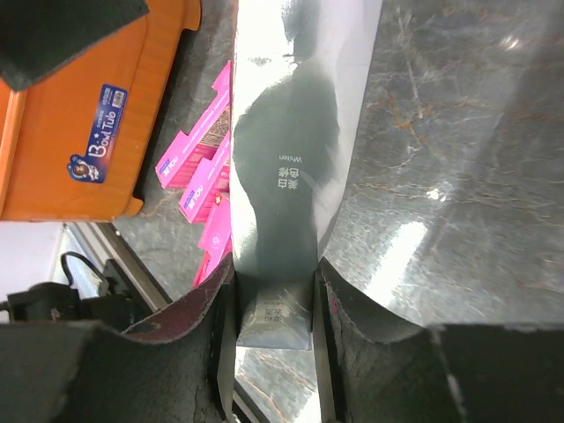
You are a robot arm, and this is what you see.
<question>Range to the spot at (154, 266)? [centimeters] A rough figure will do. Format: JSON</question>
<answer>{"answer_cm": 47}</answer>
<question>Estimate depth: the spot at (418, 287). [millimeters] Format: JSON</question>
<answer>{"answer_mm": 248}</answer>
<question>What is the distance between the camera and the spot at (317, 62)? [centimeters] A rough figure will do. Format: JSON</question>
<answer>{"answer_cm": 9}</answer>
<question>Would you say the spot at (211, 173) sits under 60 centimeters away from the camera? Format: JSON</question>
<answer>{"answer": true}</answer>
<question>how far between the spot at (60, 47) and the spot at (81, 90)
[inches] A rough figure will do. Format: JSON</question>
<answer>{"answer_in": 10}</answer>
